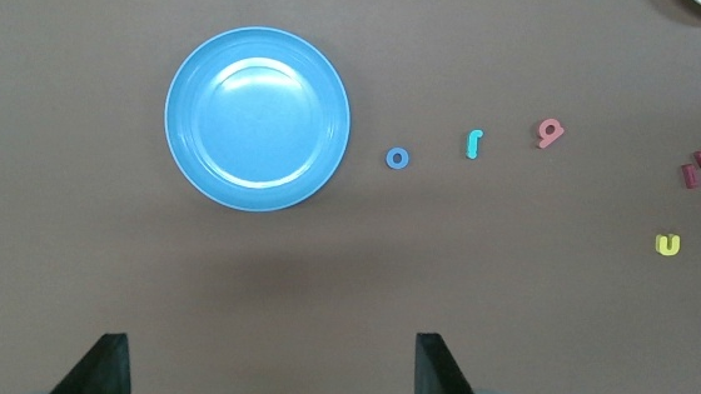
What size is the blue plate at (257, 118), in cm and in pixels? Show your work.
Real size ≈ 19.8 cm
Edge pixels: (164, 120), (349, 120)
Size in pixels = 349 − 164 = 185 px
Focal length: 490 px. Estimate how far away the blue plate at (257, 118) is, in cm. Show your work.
Distance from the camera = focal length × real size / size in pixels = 490 × 19.8 / 185 = 52.4 cm
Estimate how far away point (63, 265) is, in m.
0.560
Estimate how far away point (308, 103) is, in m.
0.535
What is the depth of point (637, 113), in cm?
54.5
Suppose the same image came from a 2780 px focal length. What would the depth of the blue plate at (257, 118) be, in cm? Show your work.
Distance from the camera = focal length × real size / size in pixels = 2780 × 19.8 / 185 = 297.5 cm
